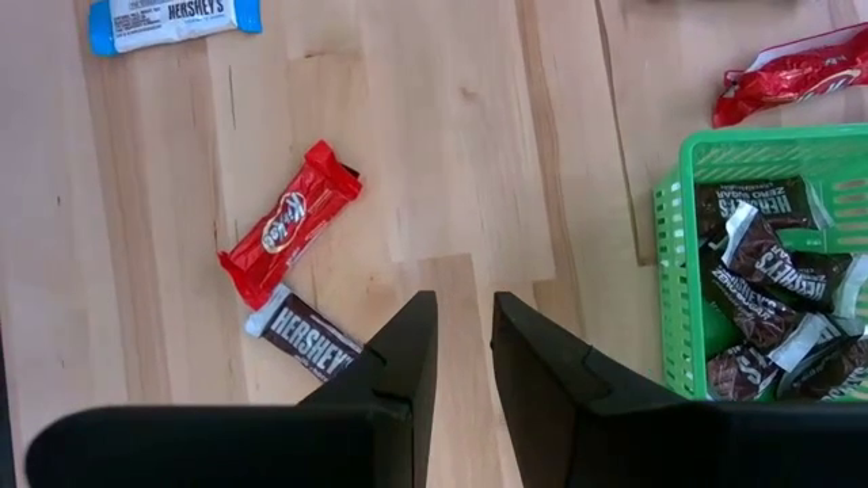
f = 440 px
1. If you covered the half of the photo that does show the part of the green basket at pixel (821, 153), which half would stay visible, right or left?
left
2. Where, right or left, would the green basket at pixel (821, 153) be in a top-bottom flipped copy of the picture?
right
3. Suppose a haze effect is added that grows stronger toward the bottom of the picture; which of the dark brown candy at pixel (288, 323) or the red candy at pixel (323, 189) looks hazier?
the dark brown candy
4. If only the dark brown candy at pixel (288, 323) can be moved, which way, left or right, should it go in the camera image to line up with the gripper?
right
